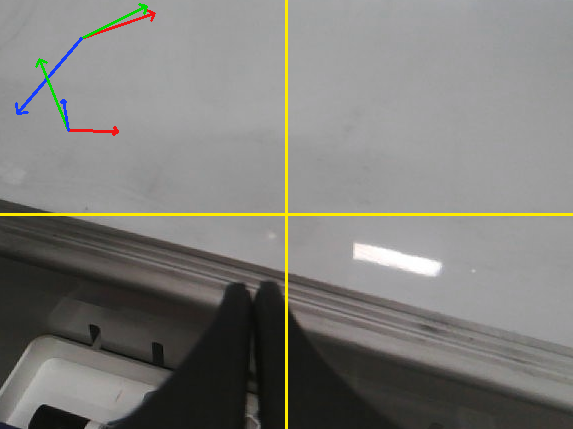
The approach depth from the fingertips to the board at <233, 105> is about 0.099 metres.
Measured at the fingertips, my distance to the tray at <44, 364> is 0.242 metres.
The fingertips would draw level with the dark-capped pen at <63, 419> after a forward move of 0.117 metres.
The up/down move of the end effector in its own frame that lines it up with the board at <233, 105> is 0.031 metres up.
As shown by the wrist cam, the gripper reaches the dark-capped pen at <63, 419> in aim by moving down.
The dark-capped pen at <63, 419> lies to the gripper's left.
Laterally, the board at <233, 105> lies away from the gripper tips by 0.009 metres left.
